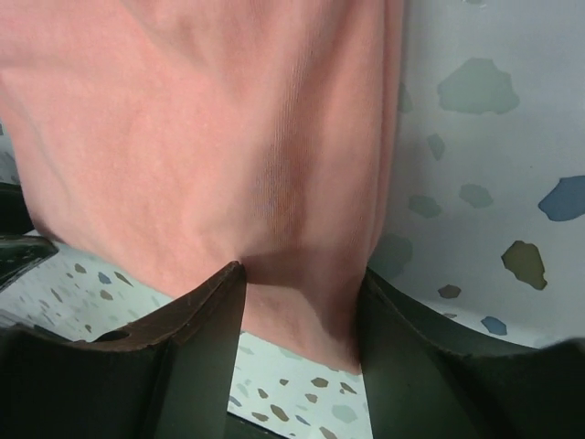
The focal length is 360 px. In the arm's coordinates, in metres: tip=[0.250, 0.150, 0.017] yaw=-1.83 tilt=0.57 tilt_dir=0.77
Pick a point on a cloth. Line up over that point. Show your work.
Cloth: at (194, 136)
Going straight down, the gripper lands at: (296, 268)
Gap right in the picture ≈ -0.044 m
Gap up in the picture ≈ 0.049 m
Picture right, in the arm's axes = (cos(yaw), sin(yaw)) = (cos(-1.83), sin(-1.83)) = (-0.256, -0.967)
Picture up, in the arm's axes = (-sin(yaw), cos(yaw)) = (0.967, -0.256)
Move = gap right × picture right + gap up × picture up = -0.044 × (-0.256, -0.967) + 0.049 × (0.967, -0.256) = (0.059, 0.030) m
Target = tip + move = (0.250, 0.150) + (0.059, 0.030) = (0.309, 0.180) m
Distance to move = √(0.059² + 0.030²) = 0.066 m
Lined up already (within 0.02 m)? 0.066 ≥ 0.02, so no
